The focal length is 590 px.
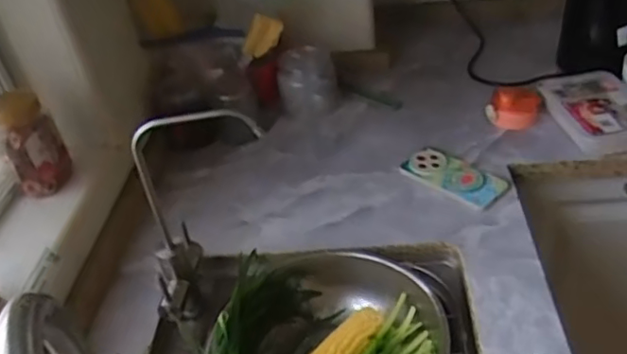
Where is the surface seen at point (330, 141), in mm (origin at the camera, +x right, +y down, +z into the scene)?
(31, -63, 1038)

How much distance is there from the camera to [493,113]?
98.5cm

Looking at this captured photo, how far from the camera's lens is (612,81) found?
0.97m

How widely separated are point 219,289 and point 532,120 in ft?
1.87

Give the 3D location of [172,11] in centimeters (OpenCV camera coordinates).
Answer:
(-24.8, -29.2, 105.1)

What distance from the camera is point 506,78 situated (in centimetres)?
111.7

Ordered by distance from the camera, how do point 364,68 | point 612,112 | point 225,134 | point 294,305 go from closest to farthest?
point 294,305
point 612,112
point 225,134
point 364,68

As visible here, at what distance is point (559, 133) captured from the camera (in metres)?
0.93

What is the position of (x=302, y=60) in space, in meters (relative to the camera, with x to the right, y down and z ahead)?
(-0.021, -0.222, 1.118)

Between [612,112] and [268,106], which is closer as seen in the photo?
[612,112]

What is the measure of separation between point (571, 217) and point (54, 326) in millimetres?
857

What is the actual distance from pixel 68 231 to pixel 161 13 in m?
0.43

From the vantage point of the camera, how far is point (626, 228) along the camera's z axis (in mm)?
1013

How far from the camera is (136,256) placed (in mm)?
875

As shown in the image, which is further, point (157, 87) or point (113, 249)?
point (157, 87)

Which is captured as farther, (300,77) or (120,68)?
(300,77)

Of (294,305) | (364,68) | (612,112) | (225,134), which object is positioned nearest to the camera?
(294,305)

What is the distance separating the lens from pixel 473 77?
1142mm

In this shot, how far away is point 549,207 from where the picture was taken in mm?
996

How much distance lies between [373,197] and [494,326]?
0.29 m

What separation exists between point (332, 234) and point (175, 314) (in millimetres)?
239

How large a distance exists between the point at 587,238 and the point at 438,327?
0.47 meters

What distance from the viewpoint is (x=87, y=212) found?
33.58 inches
